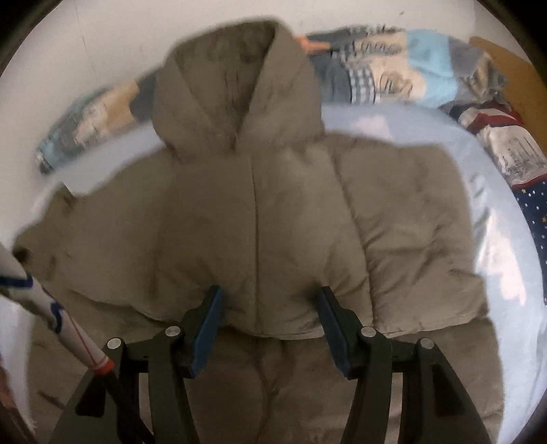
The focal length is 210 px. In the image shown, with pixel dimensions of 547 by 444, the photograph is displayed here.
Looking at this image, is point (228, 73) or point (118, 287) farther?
point (228, 73)

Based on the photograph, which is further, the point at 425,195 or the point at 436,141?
the point at 436,141

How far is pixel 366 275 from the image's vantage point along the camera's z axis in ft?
0.405

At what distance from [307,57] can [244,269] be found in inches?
11.03

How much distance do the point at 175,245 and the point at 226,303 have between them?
6.3cm

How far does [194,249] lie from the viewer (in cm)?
14.5

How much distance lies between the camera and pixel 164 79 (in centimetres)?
22.4

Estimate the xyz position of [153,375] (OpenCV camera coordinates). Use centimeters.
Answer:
(-3.7, 4.4, 4.7)

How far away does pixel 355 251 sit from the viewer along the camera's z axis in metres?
0.130

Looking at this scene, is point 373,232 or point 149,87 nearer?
point 373,232

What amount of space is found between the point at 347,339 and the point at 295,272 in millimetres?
63

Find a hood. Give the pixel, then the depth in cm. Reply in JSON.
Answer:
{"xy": [259, 211], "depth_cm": 15.4}

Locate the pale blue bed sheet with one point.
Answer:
(492, 246)

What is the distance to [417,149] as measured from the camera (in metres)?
0.165

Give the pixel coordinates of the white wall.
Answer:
[102, 51]

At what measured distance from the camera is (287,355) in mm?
105

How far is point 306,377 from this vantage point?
95 mm

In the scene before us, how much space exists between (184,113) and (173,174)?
105mm

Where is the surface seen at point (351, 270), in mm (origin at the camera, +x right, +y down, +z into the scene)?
(51, 22, 125)

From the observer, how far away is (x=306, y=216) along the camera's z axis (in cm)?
14.3
